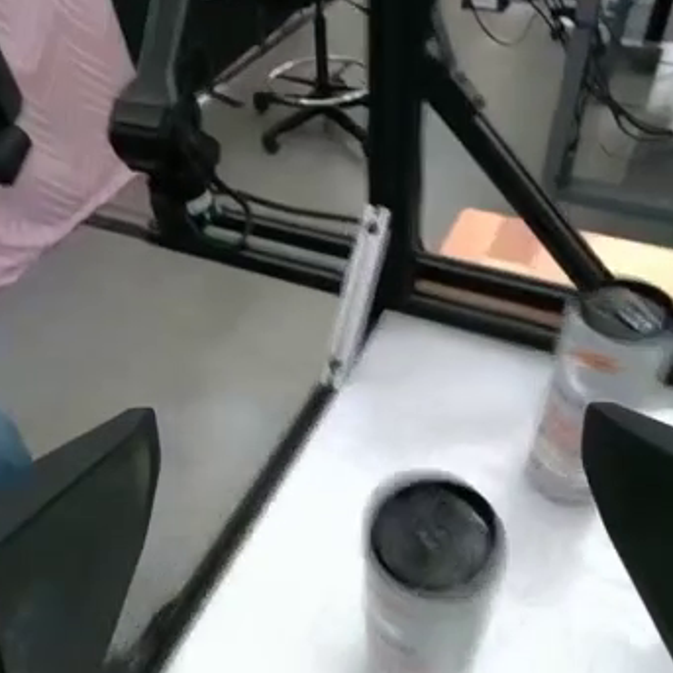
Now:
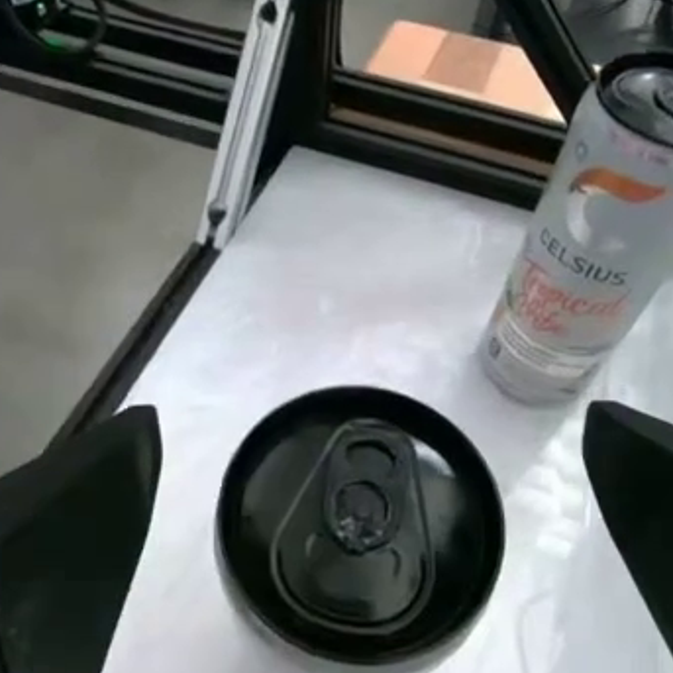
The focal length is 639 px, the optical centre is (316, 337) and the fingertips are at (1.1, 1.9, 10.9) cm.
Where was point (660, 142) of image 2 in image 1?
[615, 338]
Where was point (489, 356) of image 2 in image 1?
[532, 466]
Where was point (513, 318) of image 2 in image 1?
[544, 441]
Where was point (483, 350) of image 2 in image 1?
[529, 463]
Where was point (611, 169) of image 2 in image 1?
[588, 353]
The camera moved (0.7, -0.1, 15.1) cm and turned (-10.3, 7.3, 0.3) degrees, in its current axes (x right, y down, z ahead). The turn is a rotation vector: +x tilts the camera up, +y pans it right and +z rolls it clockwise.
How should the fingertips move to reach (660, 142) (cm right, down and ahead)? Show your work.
Same point in image 1: (615, 338)
Lens distortion: small
Without the rotation = (615, 338) rotated by (10.3, -7.3, -0.3) degrees = (524, 223)
Shift in x = 524 - 660 = -136 px
Pixels from centre = 524 - 316 = 208 px
Depth = (focal length · move right - pixels from centre · move ahead) / shift = (639 · 0.7 - 208 · 15.1) / (-136) = (447.3 - 3140.8) / (-136) = -2693.5 / (-136) = 19.8 cm
Right of the camera ≈ 10.8 cm
Down from the camera ≈ -6.1 cm
Offset = (right, down, depth) - fingertips = (10.8, -6.1, 19.8) - (1.1, 1.9, 10.9) = (9.7, -8.0, 8.9) cm
If I closed now, would that point be between the fingertips? no
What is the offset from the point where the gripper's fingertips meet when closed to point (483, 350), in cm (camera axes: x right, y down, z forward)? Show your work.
Same point in image 1: (529, 463)
Lens distortion: small
Without the rotation = (529, 463) rotated by (10.3, -7.3, -0.3) degrees = (439, 343)
Shift in x = 439 - 483 = -44 px
Pixels from centre = 439 - 316 = 123 px
Depth = (focal length · move right - pixels from centre · move ahead) / shift = (639 · 0.7 - 123 · 15.1) / (-44) = (447.3 - 1857.3) / (-44) = -1410 / (-44) = 32.0 cm
Right of the camera = (x - centre x) · depth / focal length = (483 - 316) · 32.0 / 639 = 8.4 cm
Down from the camera = (y - centre y) · depth / focal length = (350 - 337) · 32.0 / 639 = 0.7 cm
Offset = (right, down, depth) - fingertips = (8.4, 0.7, 32.0) - (1.1, 1.9, 10.9) = (7.3, -1.2, 21.1) cm
If I closed now, would that point be between the fingertips? no
